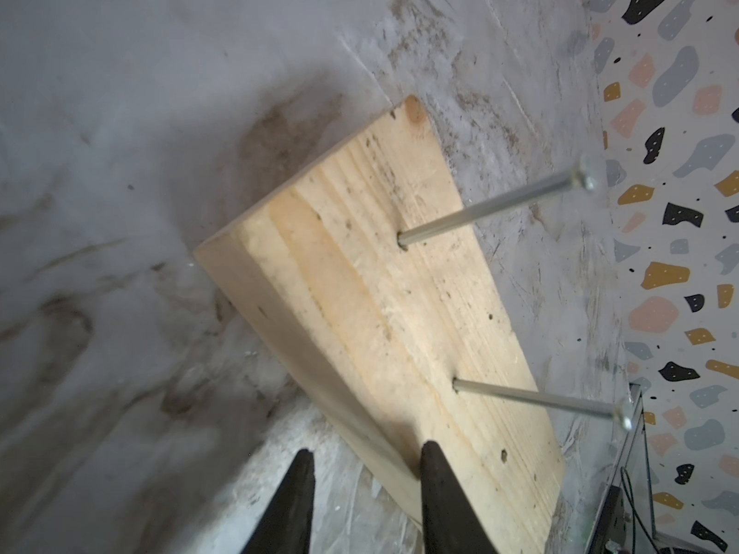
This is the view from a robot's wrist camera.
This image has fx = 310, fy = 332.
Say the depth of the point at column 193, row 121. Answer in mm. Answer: 92 millimeters
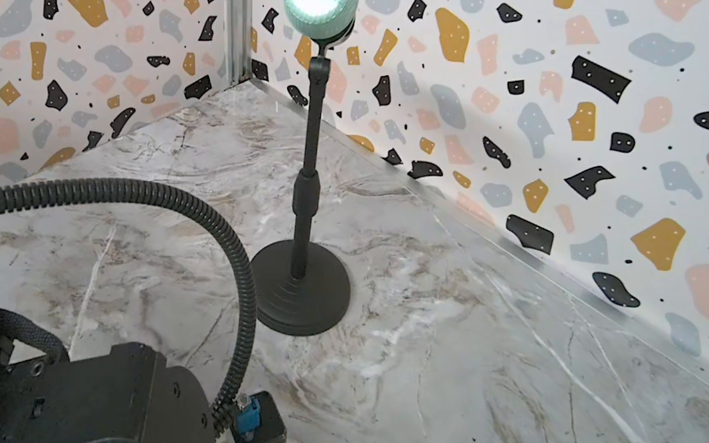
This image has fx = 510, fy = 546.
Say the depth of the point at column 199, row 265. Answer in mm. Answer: 554 millimeters
